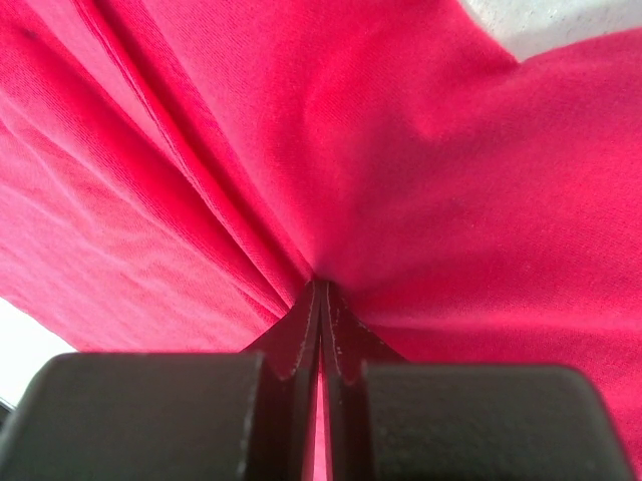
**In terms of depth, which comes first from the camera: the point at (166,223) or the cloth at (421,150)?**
The cloth at (421,150).

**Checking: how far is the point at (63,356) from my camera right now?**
Approx. 3.4 cm.

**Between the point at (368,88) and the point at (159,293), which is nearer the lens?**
The point at (368,88).

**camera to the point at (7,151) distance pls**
Approx. 18.1 cm.

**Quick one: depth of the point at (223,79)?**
Approx. 11.5 cm.

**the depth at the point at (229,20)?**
Approx. 10.6 cm.

